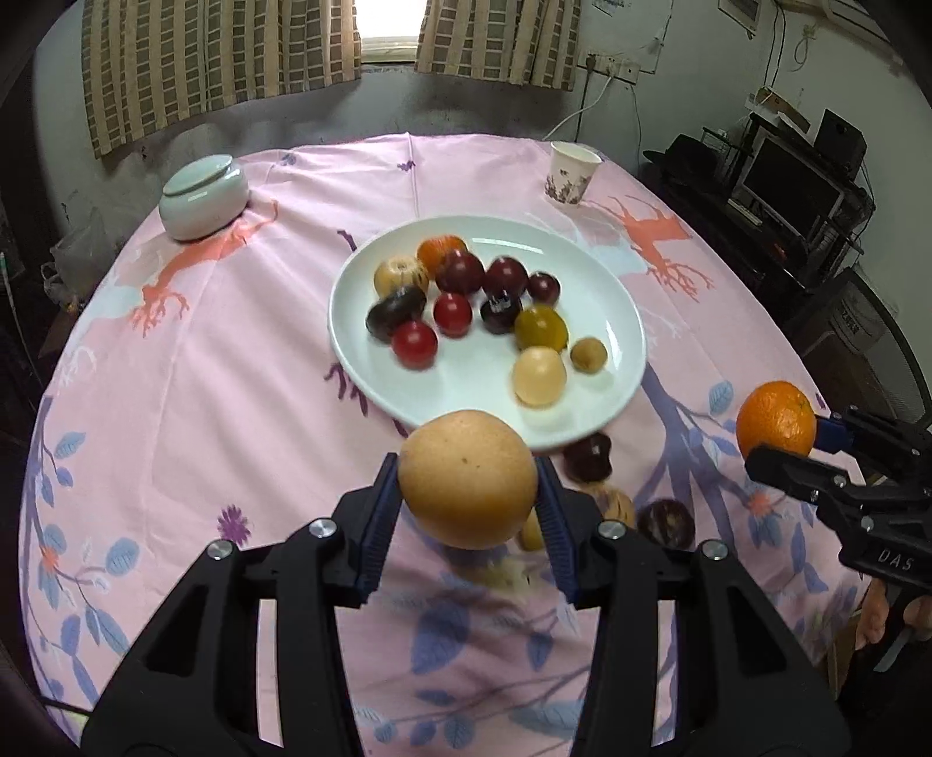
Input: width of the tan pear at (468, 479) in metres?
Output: 0.040 meters
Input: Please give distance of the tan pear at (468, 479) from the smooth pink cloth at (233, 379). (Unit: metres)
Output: 0.234 meters
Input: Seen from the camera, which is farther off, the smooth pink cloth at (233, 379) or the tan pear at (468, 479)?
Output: The smooth pink cloth
